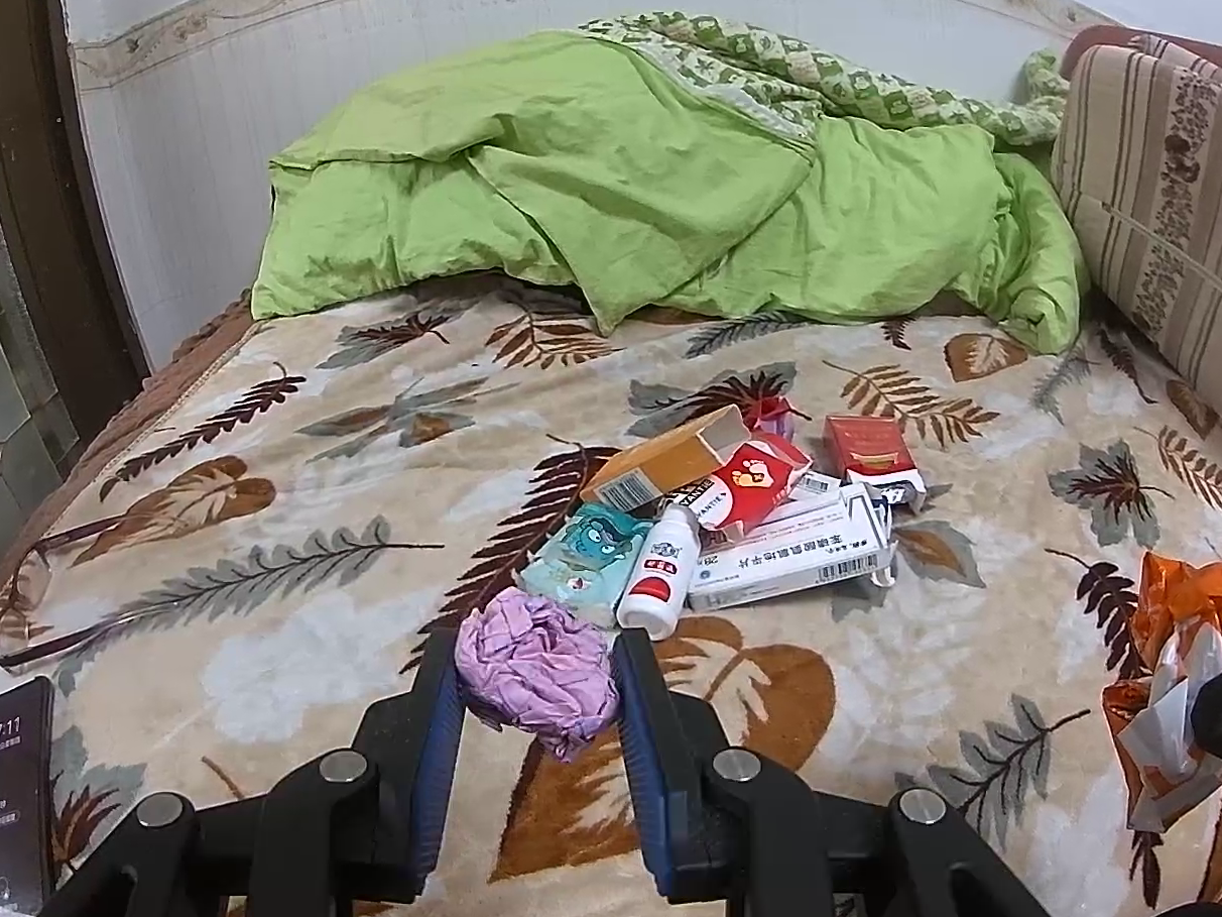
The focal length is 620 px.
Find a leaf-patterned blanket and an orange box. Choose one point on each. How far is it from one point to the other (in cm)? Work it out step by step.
Leaf-patterned blanket: at (253, 572), depth ≈ 35.6 cm
Orange box: at (685, 454), depth ≈ 31.6 cm
Offset in the image plane ≈ 26.4 cm
Depth offset = 35.6 - 31.6 = 4.0 cm
Total distance = √(offset in the image plane² + depth offset²) = √(26.4² + 4.0²) = 26.7 cm
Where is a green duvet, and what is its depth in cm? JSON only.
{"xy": [707, 166], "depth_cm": 59.3}
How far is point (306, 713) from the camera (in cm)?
26.9
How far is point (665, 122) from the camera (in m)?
0.590
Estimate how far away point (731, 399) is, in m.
0.486
